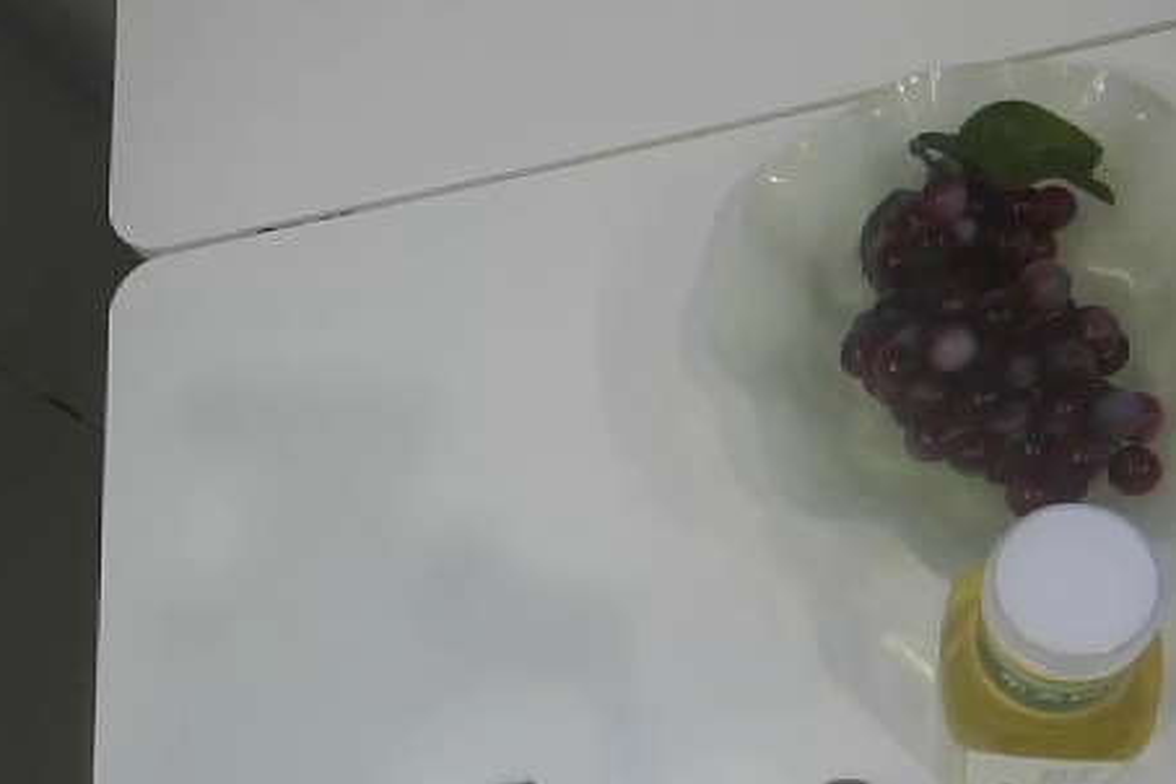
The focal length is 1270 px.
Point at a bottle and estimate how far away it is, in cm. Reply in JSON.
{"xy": [1052, 655], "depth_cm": 30.0}
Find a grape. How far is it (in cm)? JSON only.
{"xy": [1133, 473], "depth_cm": 46.9}
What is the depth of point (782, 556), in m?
0.533
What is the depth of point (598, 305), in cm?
59.2
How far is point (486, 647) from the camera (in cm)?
54.7
